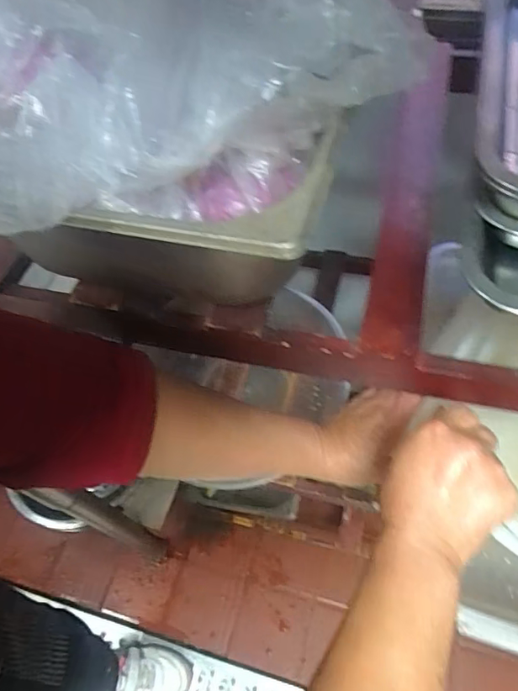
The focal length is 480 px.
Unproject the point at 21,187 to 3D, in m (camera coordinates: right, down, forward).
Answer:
(-0.117, -0.079, 0.241)

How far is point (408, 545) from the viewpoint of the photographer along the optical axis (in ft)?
0.942

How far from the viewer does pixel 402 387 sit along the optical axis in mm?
330

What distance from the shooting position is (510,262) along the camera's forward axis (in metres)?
0.333

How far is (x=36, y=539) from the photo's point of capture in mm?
1131

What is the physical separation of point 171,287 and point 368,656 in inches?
9.51

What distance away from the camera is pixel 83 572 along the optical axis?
1.126m

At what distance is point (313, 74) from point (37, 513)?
2.994 feet

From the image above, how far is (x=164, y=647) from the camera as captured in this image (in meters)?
1.053

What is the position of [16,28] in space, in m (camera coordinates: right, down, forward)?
(-0.119, -0.156, 0.232)

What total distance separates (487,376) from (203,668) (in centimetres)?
99.6

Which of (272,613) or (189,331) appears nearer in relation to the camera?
(189,331)

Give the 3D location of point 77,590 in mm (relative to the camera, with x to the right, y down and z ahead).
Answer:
(-389, 524, 1115)

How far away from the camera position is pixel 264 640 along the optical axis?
103.4cm

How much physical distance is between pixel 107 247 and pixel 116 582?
1006mm

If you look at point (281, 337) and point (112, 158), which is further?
point (281, 337)

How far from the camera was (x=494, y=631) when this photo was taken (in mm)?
418

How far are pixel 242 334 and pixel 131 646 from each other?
0.978m

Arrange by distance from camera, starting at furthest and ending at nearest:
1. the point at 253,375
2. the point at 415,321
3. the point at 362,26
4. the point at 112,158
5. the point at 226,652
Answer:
the point at 226,652, the point at 253,375, the point at 415,321, the point at 112,158, the point at 362,26

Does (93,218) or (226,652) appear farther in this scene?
(226,652)

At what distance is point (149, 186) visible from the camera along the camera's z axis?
25.8 centimetres

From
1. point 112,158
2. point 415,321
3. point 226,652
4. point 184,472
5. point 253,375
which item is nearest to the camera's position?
point 112,158

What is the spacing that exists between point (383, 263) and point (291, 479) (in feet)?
1.211
